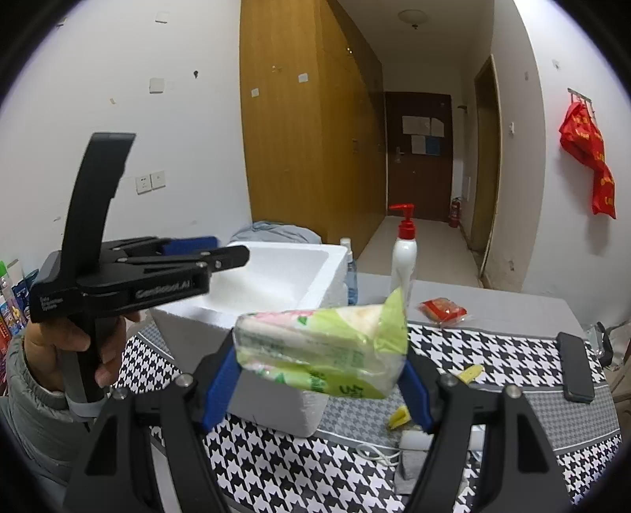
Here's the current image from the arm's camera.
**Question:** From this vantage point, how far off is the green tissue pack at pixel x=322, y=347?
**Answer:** 95 mm

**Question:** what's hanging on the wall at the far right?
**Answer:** a red plastic bag

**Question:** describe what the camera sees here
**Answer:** A hand-held gripper is holding a green and white soft pack over a houndstooth-covered table with a white foam box, a pump bottle and a phone, with a wooden cabinet and a brown door behind.

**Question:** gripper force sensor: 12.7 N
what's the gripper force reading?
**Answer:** 12.7 N

